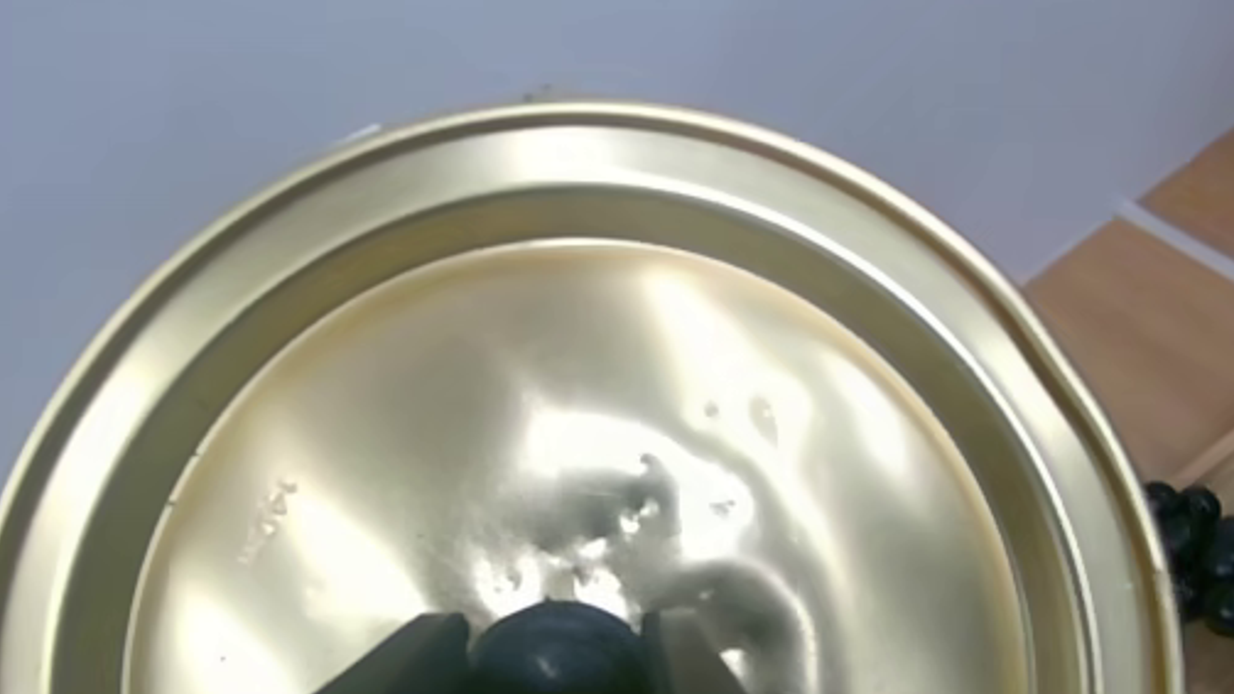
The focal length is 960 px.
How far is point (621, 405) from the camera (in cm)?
14.9
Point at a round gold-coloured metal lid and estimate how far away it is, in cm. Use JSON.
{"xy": [617, 356], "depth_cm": 15.0}
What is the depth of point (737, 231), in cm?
14.6
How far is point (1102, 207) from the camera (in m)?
0.57
